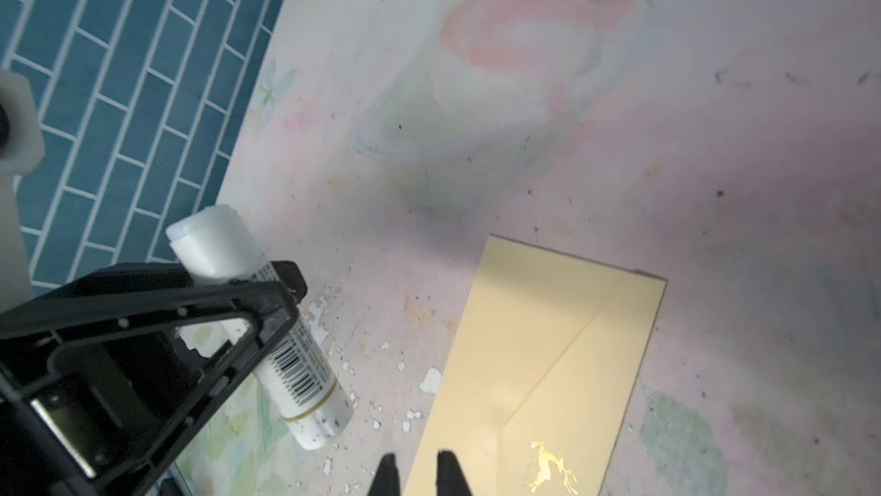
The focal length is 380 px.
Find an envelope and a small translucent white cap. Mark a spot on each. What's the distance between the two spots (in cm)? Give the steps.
Envelope: at (527, 411), depth: about 22.8 cm
Small translucent white cap: at (218, 252), depth: about 12.3 cm
Offset across the image: about 15.9 cm
Depth offset = 22.8 - 12.3 = 10.5 cm
Straight-line distance = sqrt(offset across the image^2 + depth offset^2) = sqrt(15.9^2 + 10.5^2) = 19.1 cm
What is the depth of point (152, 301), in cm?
11.4
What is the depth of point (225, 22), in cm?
61.3
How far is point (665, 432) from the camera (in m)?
0.185
